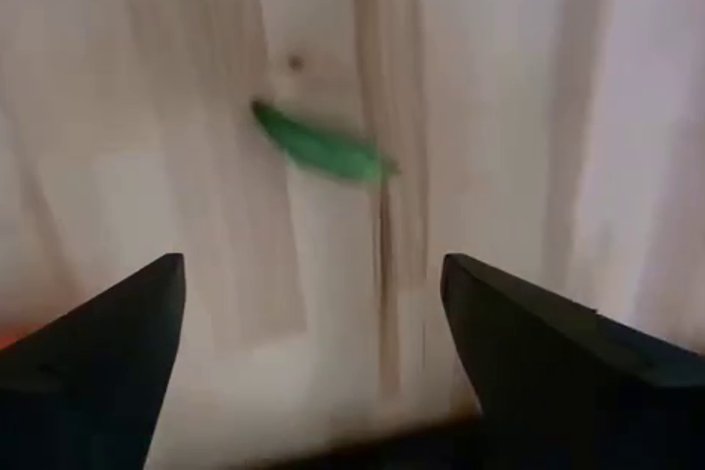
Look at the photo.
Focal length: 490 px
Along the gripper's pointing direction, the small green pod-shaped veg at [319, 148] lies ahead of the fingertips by 82mm.
